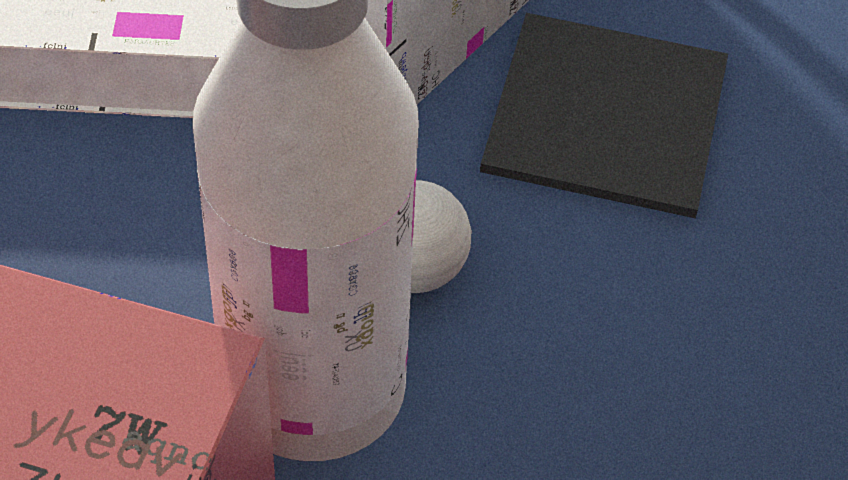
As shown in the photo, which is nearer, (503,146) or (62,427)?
(62,427)

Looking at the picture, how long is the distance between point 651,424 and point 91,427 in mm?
177

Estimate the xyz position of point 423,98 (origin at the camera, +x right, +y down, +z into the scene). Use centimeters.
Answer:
(0.0, -4.9, 58.5)

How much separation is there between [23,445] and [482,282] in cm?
17.6

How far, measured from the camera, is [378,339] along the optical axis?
46.1 centimetres

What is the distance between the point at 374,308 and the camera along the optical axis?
44.7 cm

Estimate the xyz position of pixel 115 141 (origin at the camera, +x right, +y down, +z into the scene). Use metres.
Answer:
(-0.103, -0.033, 0.570)

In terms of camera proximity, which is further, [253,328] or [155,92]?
[155,92]

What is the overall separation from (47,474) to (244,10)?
12.2 cm

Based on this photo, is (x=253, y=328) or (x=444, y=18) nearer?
(x=253, y=328)

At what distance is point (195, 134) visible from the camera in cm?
41.4

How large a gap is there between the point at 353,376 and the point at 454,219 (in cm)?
7.2

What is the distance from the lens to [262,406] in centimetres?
45.1

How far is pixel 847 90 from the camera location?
1.953ft

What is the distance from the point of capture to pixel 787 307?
0.538 m

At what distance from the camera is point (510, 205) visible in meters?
0.559

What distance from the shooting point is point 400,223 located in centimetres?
43.0
